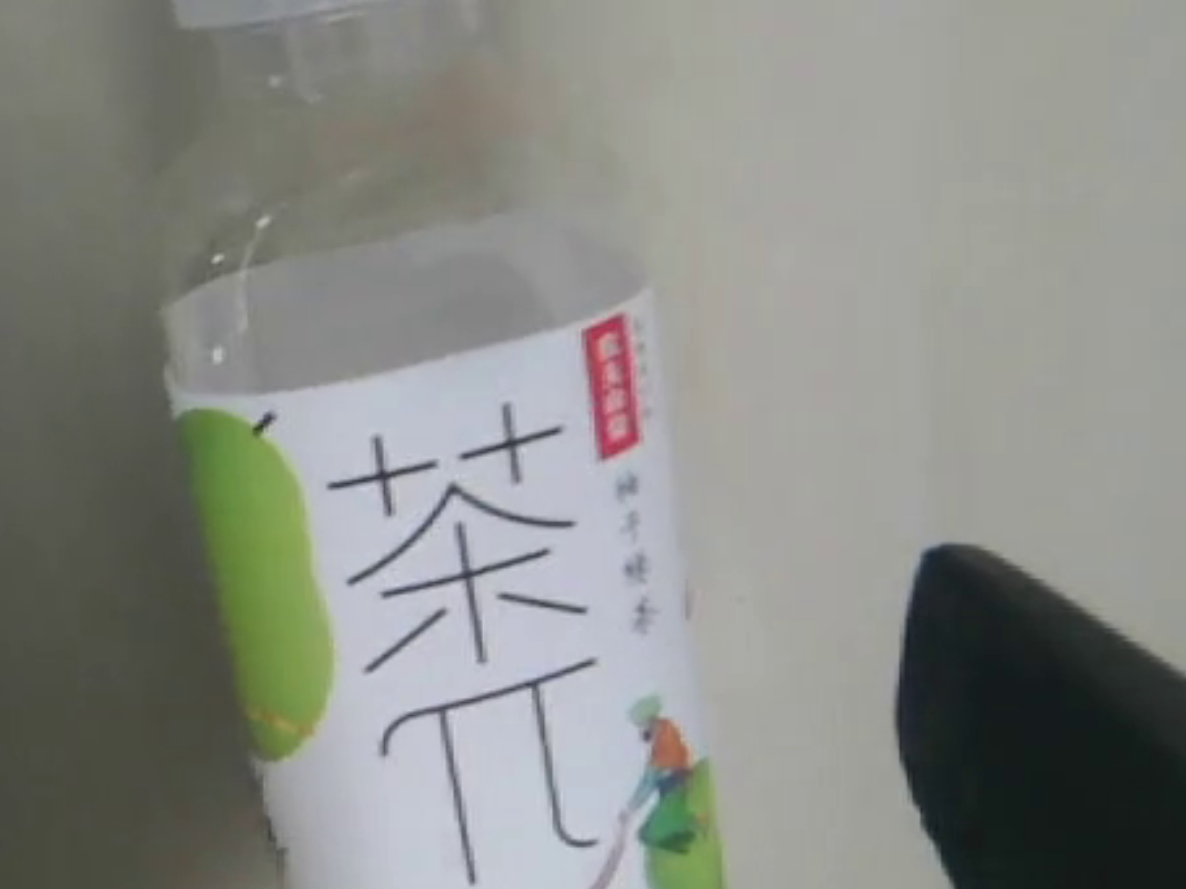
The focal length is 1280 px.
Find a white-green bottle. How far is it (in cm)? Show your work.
Position in the image: (420, 394)
Opposite edges: (180, 430), (664, 374)
Apparent size = √((664 - 180)² + (430 - 374)²) = 487 px
Actual size ≈ 5.8 cm
Depth = focal length · actual size / apparent size = 1280 · 5.8 / 487 = 15.2 cm
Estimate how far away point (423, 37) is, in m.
0.157
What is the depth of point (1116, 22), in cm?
21.6
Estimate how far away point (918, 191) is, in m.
0.216
